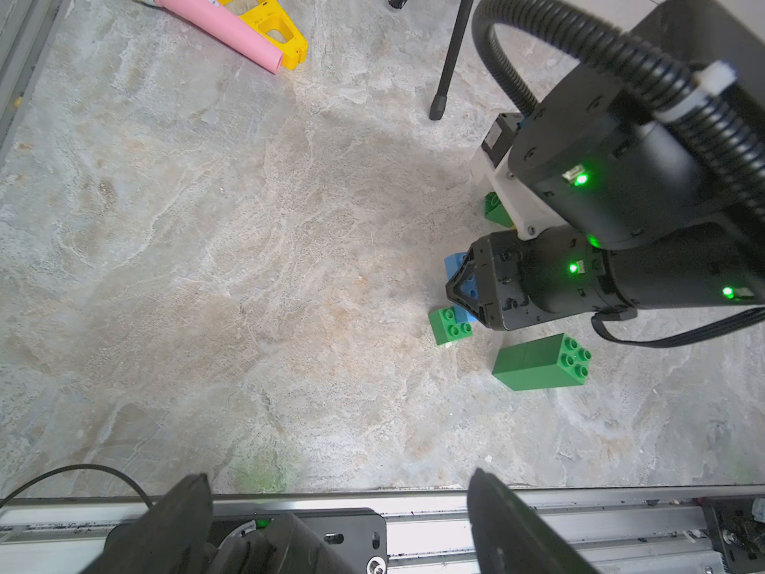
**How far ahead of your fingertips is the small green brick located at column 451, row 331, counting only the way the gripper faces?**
20.5 cm

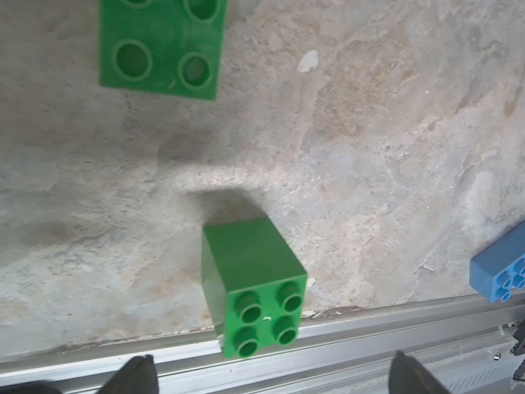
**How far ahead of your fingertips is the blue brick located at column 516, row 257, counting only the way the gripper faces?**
12.2 cm

